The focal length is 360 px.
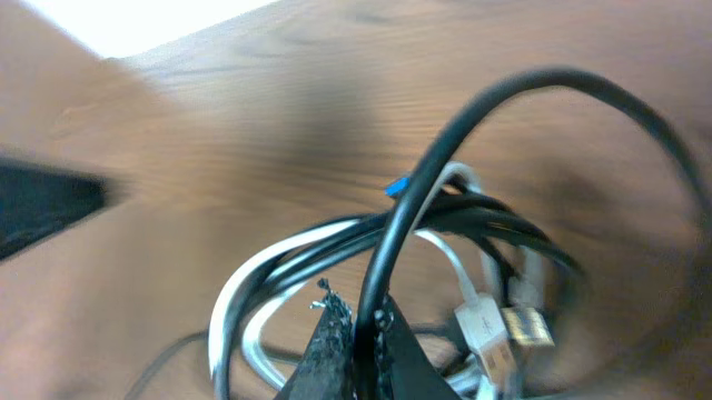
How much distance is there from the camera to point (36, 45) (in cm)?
70.4

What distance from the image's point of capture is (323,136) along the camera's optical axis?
353 mm

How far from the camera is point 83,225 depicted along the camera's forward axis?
0.546 metres

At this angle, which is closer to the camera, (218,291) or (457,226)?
(457,226)

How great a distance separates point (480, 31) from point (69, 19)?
85.7 cm

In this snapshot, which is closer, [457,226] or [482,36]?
[457,226]

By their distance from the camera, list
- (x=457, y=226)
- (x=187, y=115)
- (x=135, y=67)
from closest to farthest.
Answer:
(x=457, y=226)
(x=187, y=115)
(x=135, y=67)

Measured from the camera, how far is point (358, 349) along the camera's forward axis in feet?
0.243

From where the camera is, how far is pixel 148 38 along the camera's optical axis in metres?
0.756

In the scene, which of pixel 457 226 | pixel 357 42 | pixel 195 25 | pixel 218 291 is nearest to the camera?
pixel 457 226

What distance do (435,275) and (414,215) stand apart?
0.527 ft

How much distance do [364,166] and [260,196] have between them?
117 millimetres

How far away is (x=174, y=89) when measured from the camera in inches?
24.07

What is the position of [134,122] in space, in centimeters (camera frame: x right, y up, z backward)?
(-38.9, 13.4, -63.7)

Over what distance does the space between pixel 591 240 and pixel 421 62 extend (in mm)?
211

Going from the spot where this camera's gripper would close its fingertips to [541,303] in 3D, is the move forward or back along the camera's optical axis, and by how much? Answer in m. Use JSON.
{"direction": "forward", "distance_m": 0.099}

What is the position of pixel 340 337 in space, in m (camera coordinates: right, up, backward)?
(-0.002, -0.029, -0.075)

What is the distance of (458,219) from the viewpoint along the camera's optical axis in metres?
0.117

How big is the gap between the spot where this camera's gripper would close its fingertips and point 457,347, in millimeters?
135

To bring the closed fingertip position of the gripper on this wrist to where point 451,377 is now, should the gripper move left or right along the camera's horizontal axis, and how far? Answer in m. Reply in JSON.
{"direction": "right", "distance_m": 0.053}

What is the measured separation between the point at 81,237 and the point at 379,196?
1.606 feet

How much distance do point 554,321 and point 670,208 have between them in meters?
0.083

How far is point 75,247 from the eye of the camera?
524mm

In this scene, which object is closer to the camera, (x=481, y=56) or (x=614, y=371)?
(x=614, y=371)

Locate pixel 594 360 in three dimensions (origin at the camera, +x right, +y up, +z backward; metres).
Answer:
(0.116, -0.078, -0.171)

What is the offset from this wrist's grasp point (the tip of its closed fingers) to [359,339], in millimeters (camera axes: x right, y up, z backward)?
(2, 5, 18)

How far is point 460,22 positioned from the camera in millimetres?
328
